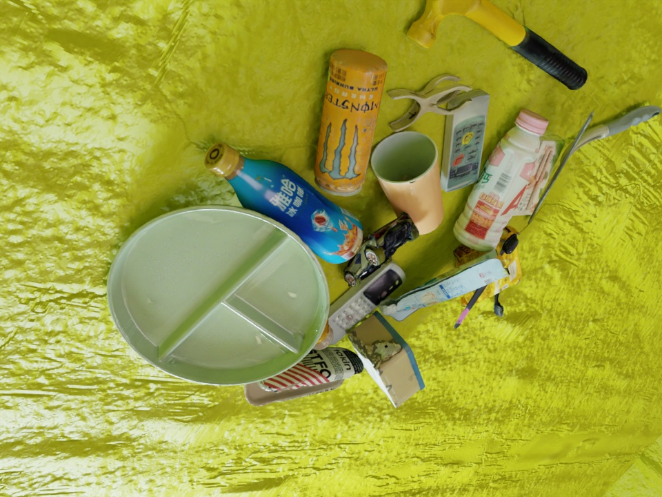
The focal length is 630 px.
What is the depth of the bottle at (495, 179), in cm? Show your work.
Endpoints: (537, 114), (469, 248)
True size ~ 20.6 cm
Apparent size = sqrt((537 - 469)**2 + (248 - 114)**2) = 150 px
Depth = focal length * true size / apparent size = 630 * 20.6 / 150 = 86.5 cm
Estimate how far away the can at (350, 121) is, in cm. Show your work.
Endpoints: (361, 50), (332, 194)
True size ~ 15.5 cm
Apparent size = sqrt((361 - 332)**2 + (194 - 50)**2) = 147 px
Depth = focal length * true size / apparent size = 630 * 15.5 / 147 = 66.4 cm
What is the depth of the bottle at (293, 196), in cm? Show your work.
Endpoints: (209, 149), (359, 249)
True size ~ 19.4 cm
Apparent size = sqrt((359 - 209)**2 + (249 - 149)**2) = 180 px
Depth = focal length * true size / apparent size = 630 * 19.4 / 180 = 67.9 cm
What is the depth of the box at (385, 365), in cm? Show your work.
Endpoints: (358, 323), (415, 394)
True size ~ 13.6 cm
Apparent size = sqrt((415 - 358)**2 + (394 - 323)**2) = 91 px
Depth = focal length * true size / apparent size = 630 * 13.6 / 91 = 94.2 cm
